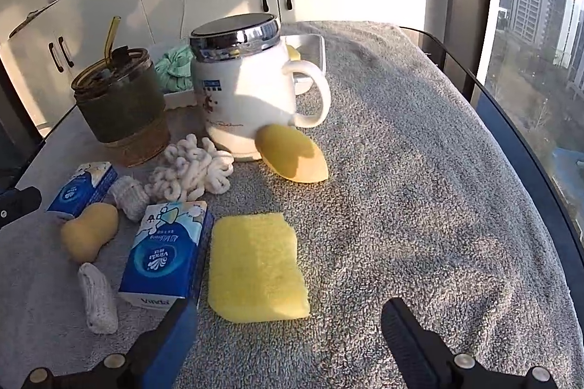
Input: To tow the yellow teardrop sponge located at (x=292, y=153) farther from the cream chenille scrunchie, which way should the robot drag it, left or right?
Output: right
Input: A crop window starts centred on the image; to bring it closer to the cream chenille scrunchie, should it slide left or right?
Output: left
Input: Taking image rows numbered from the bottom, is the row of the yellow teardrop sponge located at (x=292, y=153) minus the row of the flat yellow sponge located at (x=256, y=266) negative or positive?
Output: positive
